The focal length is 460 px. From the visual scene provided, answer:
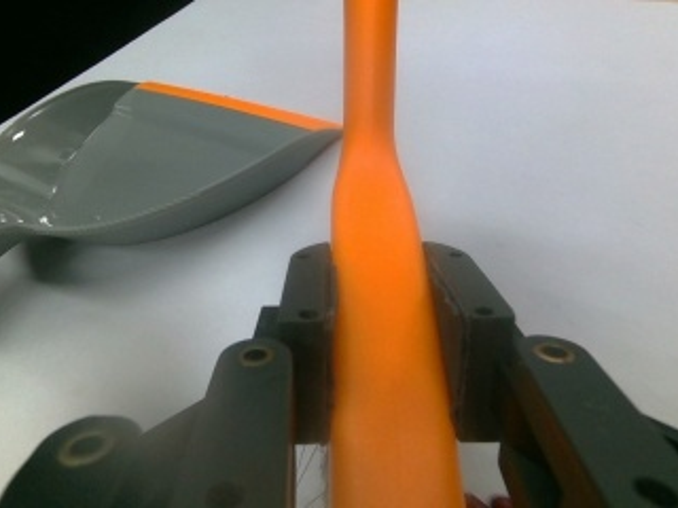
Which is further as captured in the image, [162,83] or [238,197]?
[162,83]

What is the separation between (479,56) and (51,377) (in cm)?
28.3

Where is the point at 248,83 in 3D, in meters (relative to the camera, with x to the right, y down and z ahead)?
(-0.062, -0.117, 0.315)

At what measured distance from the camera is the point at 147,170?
10.37 inches

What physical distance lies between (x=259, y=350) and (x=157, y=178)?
212mm

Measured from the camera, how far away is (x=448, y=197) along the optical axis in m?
0.21

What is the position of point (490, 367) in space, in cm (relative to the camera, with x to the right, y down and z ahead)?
(2.5, 1.9, 7.7)

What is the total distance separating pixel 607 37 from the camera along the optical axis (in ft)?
0.89

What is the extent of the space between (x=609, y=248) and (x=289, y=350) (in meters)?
0.15

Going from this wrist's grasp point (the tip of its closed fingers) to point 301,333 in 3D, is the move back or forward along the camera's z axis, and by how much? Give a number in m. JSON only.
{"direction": "back", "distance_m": 0.036}

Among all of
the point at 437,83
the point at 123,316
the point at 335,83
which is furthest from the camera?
the point at 335,83

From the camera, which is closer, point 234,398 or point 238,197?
point 234,398

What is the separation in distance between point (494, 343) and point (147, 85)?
12.71 inches

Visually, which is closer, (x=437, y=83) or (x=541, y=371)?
(x=541, y=371)

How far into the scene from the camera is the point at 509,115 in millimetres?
239

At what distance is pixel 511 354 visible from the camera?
0.238 ft

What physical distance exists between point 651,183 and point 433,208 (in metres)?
0.09

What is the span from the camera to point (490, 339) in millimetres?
76

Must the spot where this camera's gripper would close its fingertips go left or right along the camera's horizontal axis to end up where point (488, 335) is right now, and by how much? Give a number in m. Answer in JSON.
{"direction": "right", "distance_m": 0.017}

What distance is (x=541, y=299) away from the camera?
16.5 centimetres

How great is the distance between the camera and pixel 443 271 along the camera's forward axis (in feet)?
0.30

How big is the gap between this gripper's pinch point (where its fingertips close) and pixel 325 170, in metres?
0.13

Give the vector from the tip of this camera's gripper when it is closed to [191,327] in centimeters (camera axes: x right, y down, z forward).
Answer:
(-6.7, 2.3, 7.3)

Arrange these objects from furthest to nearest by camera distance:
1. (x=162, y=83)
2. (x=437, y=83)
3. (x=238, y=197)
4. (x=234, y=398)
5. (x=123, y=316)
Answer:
(x=162, y=83)
(x=437, y=83)
(x=238, y=197)
(x=123, y=316)
(x=234, y=398)

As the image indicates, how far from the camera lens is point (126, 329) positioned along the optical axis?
0.19 m

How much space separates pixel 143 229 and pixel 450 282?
160 millimetres

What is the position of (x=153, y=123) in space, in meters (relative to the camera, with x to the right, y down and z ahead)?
(-0.119, -0.084, 0.294)
